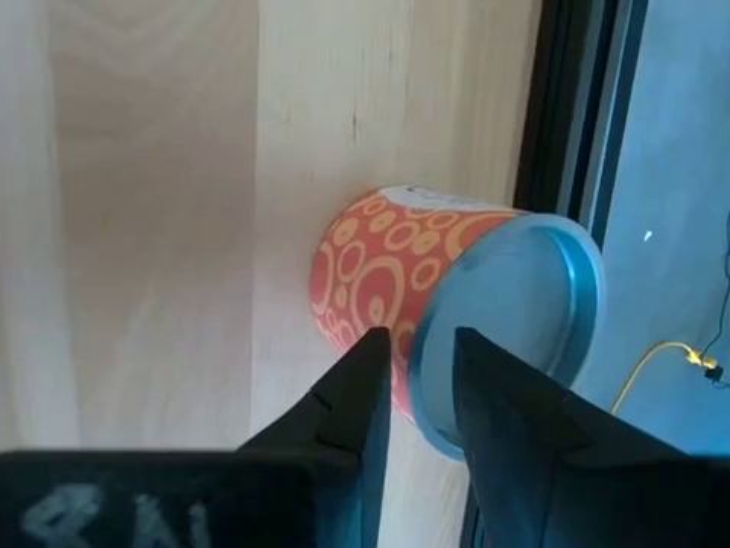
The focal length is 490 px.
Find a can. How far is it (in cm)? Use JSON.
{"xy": [435, 264], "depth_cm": 10.1}
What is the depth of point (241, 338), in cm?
14.0
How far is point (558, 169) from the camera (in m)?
0.179
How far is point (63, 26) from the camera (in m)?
0.102
